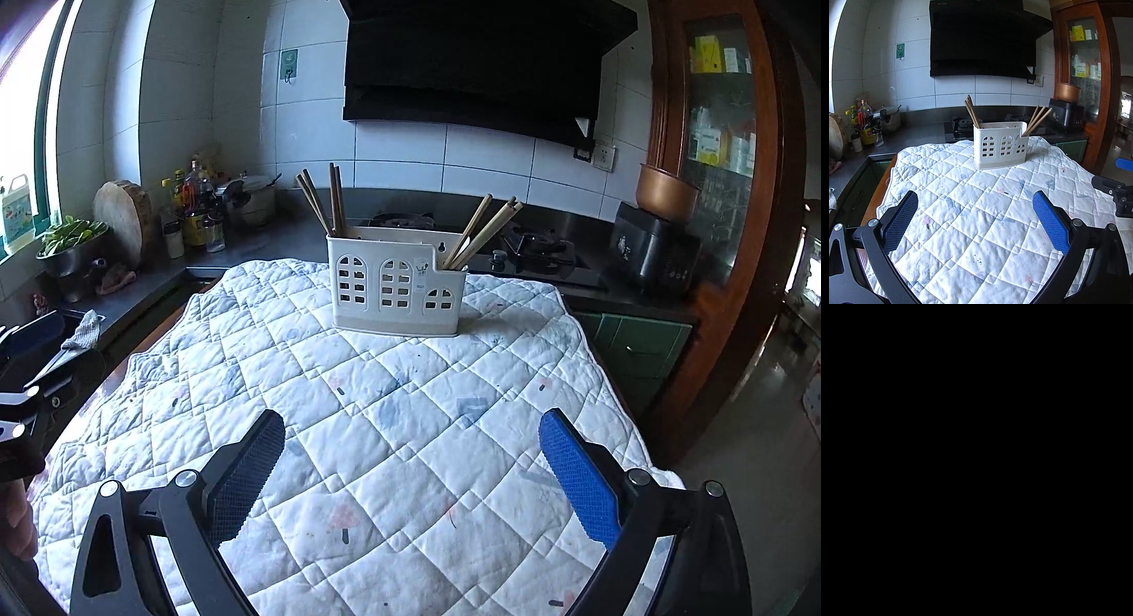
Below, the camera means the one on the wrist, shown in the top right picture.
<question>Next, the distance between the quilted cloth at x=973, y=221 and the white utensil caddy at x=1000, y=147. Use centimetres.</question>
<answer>approx. 25.7 cm</answer>
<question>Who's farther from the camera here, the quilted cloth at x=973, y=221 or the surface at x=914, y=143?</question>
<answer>the surface at x=914, y=143</answer>
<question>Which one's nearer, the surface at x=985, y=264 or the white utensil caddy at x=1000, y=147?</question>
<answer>the surface at x=985, y=264</answer>
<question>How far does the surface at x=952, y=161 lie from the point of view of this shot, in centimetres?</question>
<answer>approx. 53.4 cm</answer>
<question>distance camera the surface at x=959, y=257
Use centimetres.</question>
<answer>approx. 21.3 cm</answer>
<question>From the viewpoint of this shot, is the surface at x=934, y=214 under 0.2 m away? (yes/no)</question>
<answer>no</answer>
